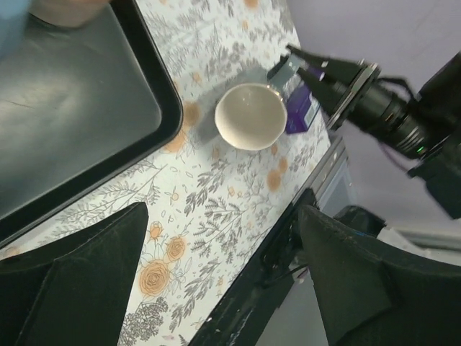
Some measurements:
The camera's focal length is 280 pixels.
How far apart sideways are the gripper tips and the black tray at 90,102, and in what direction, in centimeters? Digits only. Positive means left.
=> 13.3
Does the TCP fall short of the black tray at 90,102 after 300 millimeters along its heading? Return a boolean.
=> false
